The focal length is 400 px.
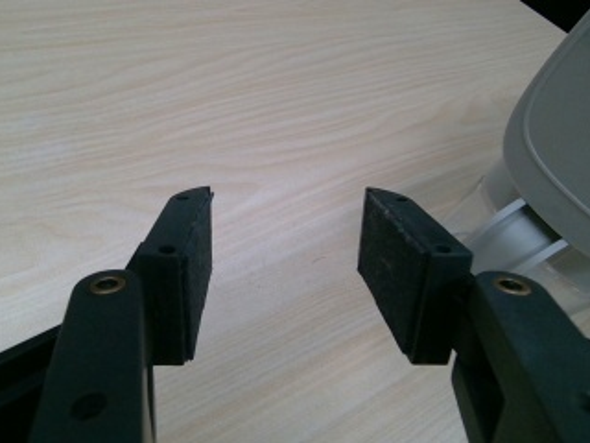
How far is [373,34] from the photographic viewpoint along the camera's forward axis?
1.308ft

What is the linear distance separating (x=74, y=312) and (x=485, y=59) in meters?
0.469

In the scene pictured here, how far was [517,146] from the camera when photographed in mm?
149

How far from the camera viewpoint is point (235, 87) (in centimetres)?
29.5

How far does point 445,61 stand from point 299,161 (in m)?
0.228

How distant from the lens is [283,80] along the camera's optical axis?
0.316 m

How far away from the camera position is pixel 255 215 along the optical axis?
23.3 cm

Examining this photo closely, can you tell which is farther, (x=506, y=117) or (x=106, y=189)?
(x=506, y=117)

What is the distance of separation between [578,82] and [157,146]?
206 millimetres

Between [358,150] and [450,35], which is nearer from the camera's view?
[358,150]

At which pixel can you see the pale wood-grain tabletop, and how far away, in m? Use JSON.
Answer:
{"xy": [100, 102], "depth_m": 0.251}

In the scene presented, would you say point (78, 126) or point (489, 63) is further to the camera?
point (489, 63)

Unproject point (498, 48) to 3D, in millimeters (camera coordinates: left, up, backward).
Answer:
(-221, 188, -453)

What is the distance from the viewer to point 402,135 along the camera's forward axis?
31.5cm

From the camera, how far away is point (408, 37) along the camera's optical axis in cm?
41.2

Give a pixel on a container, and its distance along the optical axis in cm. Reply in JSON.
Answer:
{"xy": [517, 244], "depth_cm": 15.6}

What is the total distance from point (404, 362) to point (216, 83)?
0.224 meters

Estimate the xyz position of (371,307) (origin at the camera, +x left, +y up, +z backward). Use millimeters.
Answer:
(-40, -46, -219)

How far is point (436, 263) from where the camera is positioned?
3.19 inches
